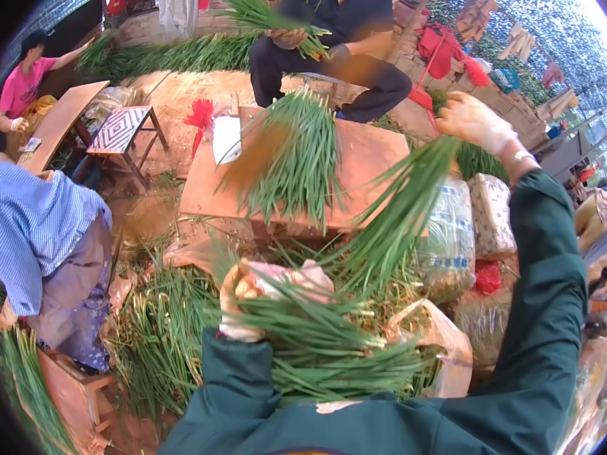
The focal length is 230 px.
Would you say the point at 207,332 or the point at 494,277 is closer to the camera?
the point at 207,332

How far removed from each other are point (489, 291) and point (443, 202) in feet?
2.189

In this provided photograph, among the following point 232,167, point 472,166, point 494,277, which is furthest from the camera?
point 472,166

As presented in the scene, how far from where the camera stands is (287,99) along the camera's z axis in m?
0.648

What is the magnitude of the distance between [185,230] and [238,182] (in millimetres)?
482

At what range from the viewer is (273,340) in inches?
14.14

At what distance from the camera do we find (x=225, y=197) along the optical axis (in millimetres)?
547

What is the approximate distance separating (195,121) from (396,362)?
0.791 metres

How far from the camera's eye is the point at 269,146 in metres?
0.588

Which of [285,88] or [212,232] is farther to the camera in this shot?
[285,88]

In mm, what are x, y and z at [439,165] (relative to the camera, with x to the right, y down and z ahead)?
(234, -107, 342)

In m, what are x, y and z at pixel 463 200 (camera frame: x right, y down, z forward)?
(0.775, -0.130, 0.933)

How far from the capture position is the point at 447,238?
0.832 meters

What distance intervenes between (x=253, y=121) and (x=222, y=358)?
23.66 inches

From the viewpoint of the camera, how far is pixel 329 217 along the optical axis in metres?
0.570

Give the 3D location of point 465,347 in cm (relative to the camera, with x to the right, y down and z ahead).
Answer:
(51.1, 38.7, 53.8)

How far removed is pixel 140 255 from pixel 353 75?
1203mm

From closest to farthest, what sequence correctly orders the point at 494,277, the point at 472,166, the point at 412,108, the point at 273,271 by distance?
the point at 273,271 < the point at 494,277 < the point at 472,166 < the point at 412,108

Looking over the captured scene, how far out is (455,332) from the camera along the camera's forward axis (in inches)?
21.16

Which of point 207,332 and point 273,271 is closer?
point 207,332

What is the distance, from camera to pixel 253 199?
55.0 cm

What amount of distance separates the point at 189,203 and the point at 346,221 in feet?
1.297

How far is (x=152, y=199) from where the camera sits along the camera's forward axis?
0.906 meters
